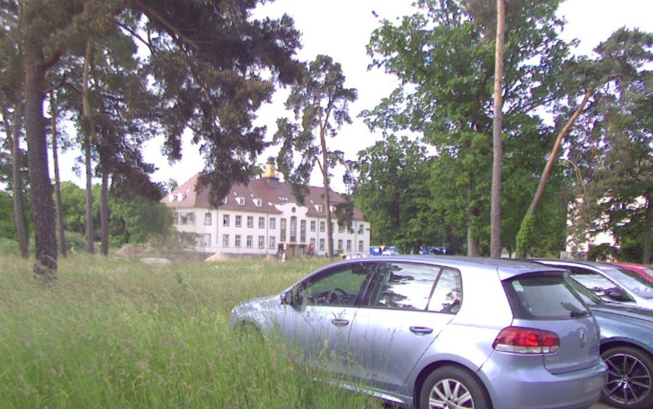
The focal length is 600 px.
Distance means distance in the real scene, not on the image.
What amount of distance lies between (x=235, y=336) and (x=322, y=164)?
192 feet

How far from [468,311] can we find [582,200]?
50973mm

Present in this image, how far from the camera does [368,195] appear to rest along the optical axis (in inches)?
3096

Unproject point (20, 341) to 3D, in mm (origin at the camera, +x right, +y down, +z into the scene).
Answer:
(-2071, 884, 3891)

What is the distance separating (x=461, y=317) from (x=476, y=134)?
47393 mm

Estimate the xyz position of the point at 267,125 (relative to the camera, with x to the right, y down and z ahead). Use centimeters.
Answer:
(-101, -127, 1023)

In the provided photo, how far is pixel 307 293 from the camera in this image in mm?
5278

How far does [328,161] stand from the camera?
6607 centimetres

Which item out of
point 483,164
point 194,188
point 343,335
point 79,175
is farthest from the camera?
point 483,164

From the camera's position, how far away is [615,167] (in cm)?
5212

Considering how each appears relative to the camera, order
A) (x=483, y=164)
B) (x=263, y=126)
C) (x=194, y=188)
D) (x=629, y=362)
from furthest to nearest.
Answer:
1. (x=483, y=164)
2. (x=263, y=126)
3. (x=194, y=188)
4. (x=629, y=362)

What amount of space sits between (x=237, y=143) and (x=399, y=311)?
5189 mm

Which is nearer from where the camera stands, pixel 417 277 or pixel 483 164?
pixel 417 277

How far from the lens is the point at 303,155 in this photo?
64883 mm

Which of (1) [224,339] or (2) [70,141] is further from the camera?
(2) [70,141]

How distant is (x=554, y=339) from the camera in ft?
15.5

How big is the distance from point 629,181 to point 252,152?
186 ft

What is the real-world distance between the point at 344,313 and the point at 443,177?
175 feet

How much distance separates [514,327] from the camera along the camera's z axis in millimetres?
4690

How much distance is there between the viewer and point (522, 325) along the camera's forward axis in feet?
15.2

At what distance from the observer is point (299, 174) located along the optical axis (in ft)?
210

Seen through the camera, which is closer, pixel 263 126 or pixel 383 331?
pixel 383 331

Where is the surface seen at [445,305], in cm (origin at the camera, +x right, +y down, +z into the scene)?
(97, 80, 502)
